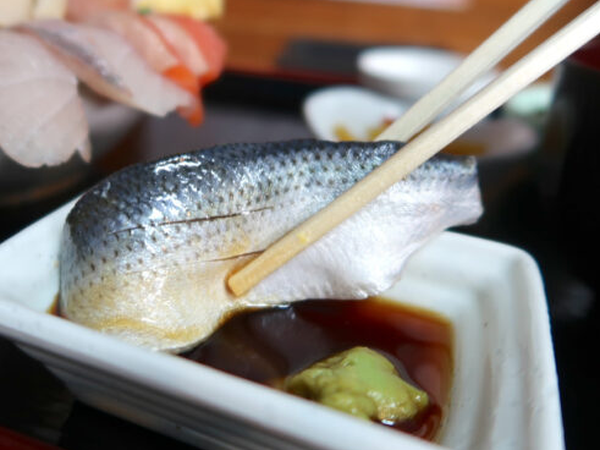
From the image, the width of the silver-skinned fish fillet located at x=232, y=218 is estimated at 3.1cm.
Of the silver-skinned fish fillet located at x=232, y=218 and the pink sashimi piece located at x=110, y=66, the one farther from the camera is the pink sashimi piece.
